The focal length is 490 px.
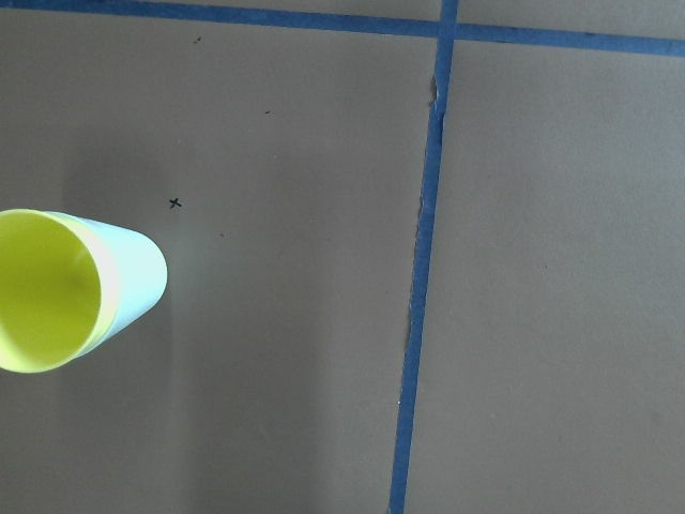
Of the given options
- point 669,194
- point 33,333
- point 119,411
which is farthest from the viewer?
point 119,411

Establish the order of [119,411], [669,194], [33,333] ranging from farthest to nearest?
[119,411]
[669,194]
[33,333]

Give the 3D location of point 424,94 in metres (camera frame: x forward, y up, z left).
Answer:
(0.313, 0.102, -0.051)

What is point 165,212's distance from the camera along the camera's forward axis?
326mm

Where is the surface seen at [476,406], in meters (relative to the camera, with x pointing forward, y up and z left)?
(0.322, -0.098, -0.086)

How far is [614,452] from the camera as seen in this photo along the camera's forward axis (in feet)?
1.046

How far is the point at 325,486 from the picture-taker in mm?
330

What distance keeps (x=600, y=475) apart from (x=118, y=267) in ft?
1.048

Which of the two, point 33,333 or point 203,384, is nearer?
point 33,333

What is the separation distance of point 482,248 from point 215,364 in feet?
0.624

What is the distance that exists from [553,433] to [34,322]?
0.319 m

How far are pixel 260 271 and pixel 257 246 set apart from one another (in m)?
0.016

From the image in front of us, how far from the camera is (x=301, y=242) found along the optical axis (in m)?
0.322

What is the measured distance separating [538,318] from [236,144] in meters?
0.225

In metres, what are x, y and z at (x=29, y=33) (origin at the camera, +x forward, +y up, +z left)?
(0.324, 0.146, 0.207)

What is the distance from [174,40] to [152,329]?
0.190 metres

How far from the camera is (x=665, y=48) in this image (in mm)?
304

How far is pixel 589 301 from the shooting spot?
1.032 ft

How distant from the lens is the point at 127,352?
1.088 ft

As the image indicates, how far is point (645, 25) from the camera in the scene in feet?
0.998

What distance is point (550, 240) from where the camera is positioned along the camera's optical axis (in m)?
0.314

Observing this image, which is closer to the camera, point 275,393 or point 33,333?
point 33,333

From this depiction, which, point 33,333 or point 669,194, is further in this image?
point 669,194
